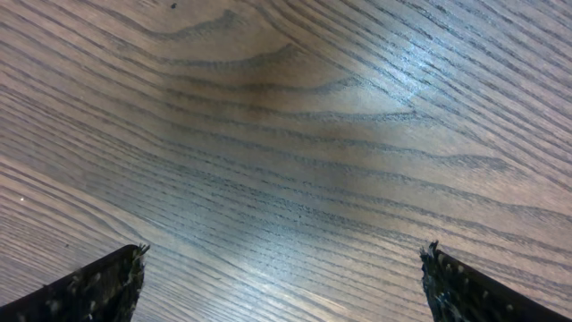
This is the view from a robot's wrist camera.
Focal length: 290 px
depth reading for the surface at x=169, y=256	0.17 m
the surface at x=184, y=266 distance from the surface at x=370, y=214	0.11 m
estimated depth of the surface at x=207, y=188	0.16 m
depth reading for the surface at x=370, y=214	0.15 m
the surface at x=431, y=192 observed depth	0.15 m
depth reading for the surface at x=184, y=266	0.18 m
